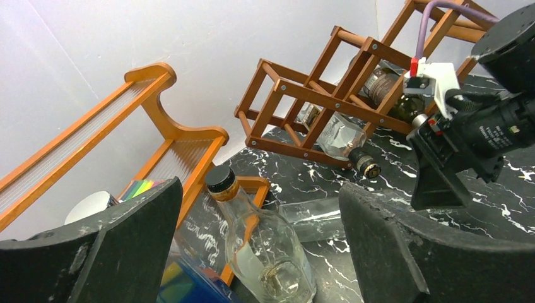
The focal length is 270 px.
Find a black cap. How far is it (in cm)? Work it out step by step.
Location: (219, 178)
Endpoints: (206, 185), (232, 172)
Apparent size = √((232 - 206)² + (185 - 172)²) = 29 px
Real size ≈ 2.7 cm
Distance from the camera = focal length · real size / apparent size = 270 · 2.7 / 29 = 25.1 cm
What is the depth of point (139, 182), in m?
0.45
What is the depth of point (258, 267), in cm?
30.0
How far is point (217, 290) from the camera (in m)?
0.25
